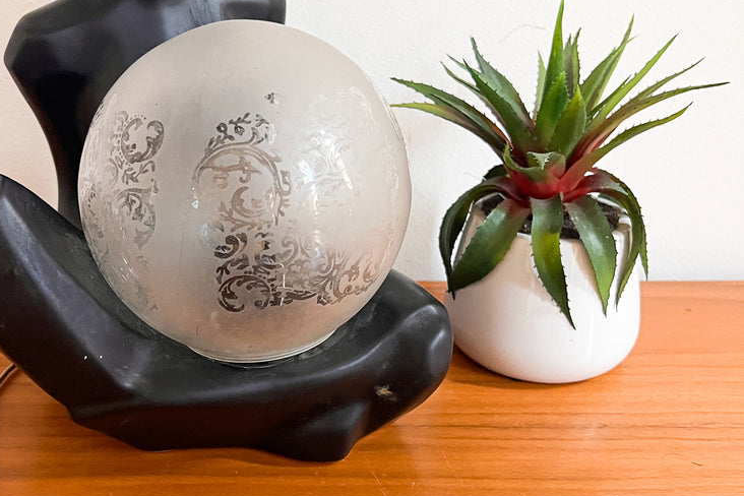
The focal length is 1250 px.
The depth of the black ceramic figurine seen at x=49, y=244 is 58.0 cm.
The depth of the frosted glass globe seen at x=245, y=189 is 50.6 cm.
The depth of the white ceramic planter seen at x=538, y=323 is 67.5 cm.
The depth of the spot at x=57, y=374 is 59.2 cm.
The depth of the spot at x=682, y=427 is 65.4 cm.
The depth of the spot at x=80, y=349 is 58.5 cm.
